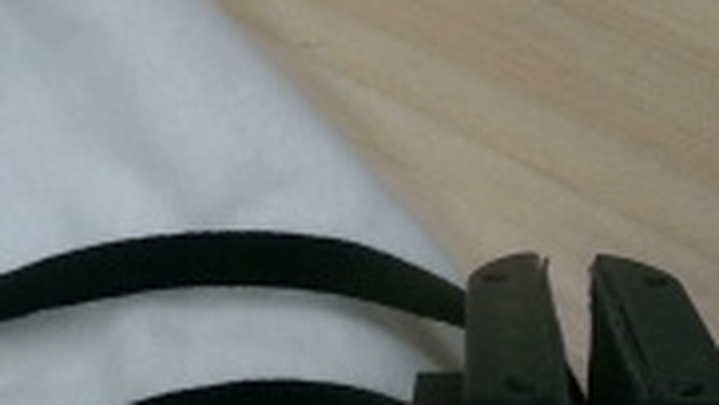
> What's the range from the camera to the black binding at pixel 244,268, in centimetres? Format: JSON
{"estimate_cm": 12.1}
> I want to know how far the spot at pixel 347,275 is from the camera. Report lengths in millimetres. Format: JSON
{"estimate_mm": 109}
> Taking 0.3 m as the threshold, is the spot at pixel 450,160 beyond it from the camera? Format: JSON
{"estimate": false}
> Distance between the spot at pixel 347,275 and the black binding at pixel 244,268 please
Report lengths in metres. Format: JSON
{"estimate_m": 0.018}
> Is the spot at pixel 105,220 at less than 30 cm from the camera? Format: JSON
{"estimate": true}
